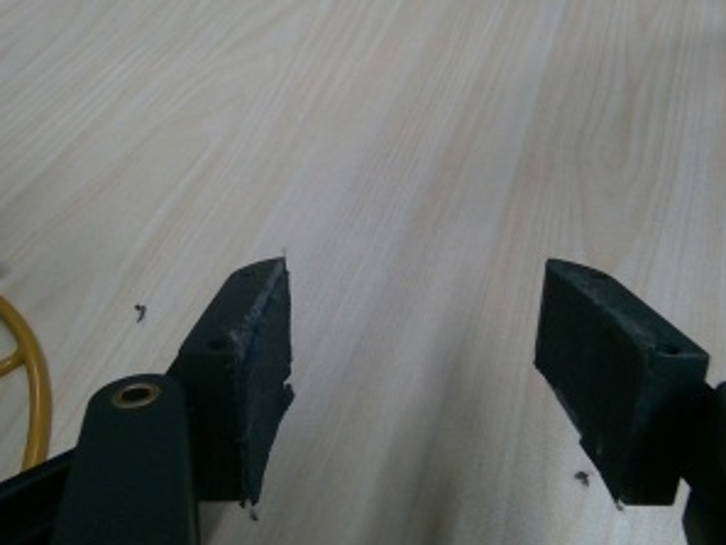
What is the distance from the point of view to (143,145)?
22.7 centimetres

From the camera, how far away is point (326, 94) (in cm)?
23.9

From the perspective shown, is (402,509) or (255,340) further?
(402,509)

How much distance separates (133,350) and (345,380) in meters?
0.07

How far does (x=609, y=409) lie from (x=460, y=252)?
0.354 ft

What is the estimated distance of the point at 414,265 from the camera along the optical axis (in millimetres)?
183

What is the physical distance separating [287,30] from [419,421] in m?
0.21

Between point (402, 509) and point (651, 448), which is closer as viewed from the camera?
point (651, 448)

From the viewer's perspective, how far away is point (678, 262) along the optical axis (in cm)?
17.7

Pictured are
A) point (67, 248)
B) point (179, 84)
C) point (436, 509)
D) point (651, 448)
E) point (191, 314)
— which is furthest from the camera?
point (179, 84)

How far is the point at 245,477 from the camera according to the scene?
77 mm

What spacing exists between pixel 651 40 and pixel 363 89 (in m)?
0.14

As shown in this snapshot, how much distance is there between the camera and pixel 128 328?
0.18 m

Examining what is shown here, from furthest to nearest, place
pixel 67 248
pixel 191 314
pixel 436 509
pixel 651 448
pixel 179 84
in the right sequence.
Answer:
pixel 179 84 → pixel 67 248 → pixel 191 314 → pixel 436 509 → pixel 651 448

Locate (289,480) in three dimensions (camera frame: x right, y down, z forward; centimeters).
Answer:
(-2.0, 5.7, 14.5)

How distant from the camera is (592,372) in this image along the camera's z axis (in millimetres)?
85

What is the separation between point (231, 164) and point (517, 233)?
116mm

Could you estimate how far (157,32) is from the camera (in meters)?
0.28

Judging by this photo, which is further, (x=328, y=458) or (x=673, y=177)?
(x=673, y=177)

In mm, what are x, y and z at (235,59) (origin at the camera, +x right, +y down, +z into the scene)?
(-62, -104, 258)

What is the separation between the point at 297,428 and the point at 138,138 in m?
0.15

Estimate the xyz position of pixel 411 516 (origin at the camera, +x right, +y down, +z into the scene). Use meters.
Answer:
(0.013, 0.064, 0.139)

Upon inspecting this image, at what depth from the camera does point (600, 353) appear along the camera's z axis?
0.08 m
